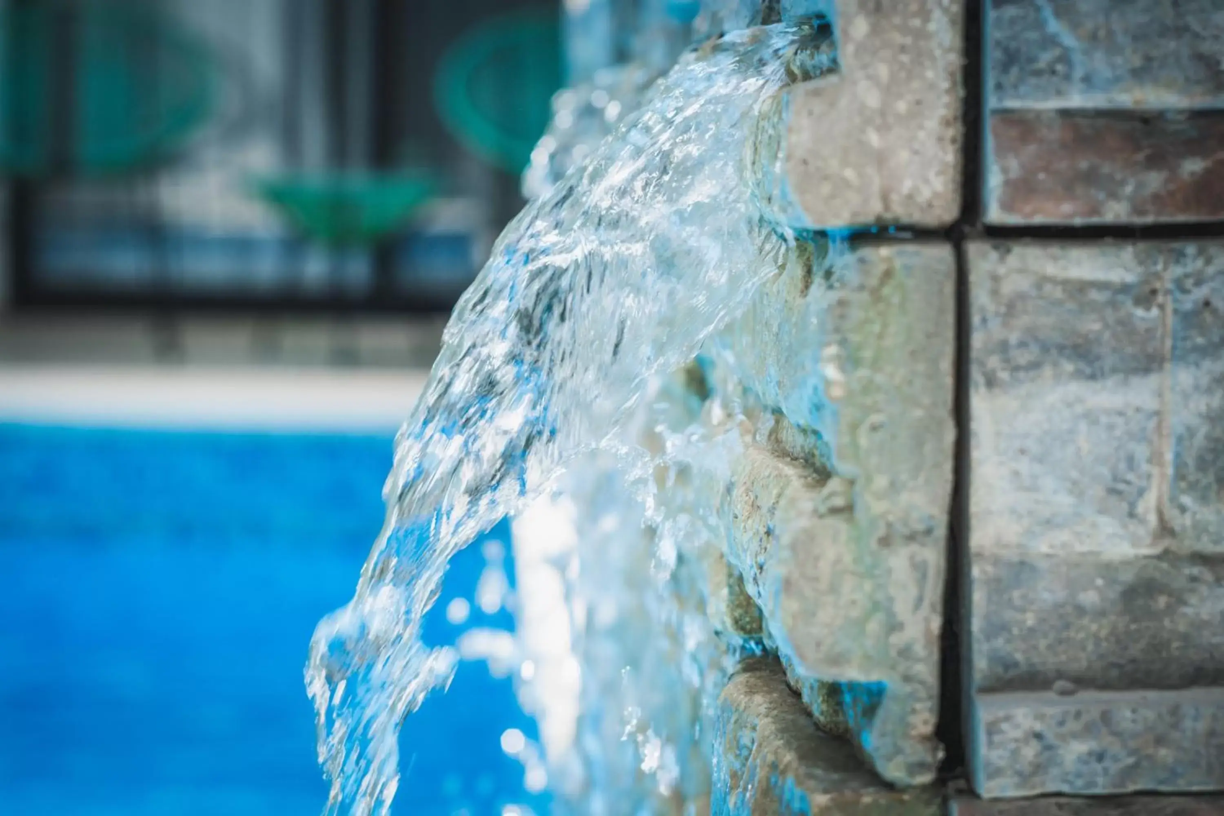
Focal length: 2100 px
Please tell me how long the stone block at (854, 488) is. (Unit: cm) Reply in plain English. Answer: around 19.0 centimeters
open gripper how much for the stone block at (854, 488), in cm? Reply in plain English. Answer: roughly 7.9 centimeters
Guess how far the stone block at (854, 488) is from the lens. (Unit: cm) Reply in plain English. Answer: It's roughly 76.1 centimeters from the lens.
